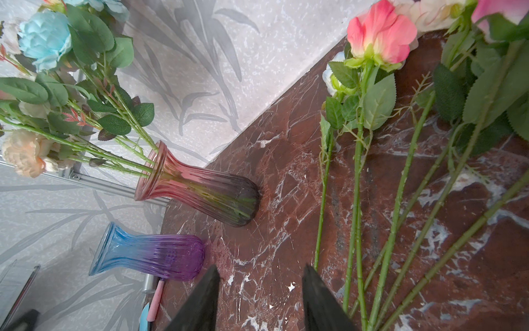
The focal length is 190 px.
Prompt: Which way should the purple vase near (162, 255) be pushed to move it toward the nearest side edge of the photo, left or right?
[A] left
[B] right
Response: A

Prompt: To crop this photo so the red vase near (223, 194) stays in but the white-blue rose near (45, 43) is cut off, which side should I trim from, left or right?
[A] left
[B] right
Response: A

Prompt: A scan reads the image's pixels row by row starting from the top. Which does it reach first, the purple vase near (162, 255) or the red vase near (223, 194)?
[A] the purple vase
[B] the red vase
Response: B

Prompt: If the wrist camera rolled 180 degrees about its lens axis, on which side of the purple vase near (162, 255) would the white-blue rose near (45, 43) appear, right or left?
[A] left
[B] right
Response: B

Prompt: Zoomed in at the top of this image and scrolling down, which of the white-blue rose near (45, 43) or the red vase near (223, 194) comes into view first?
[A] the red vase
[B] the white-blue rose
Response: B

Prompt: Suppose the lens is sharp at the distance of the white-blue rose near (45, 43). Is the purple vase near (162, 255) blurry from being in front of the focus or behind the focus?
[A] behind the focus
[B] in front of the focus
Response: A

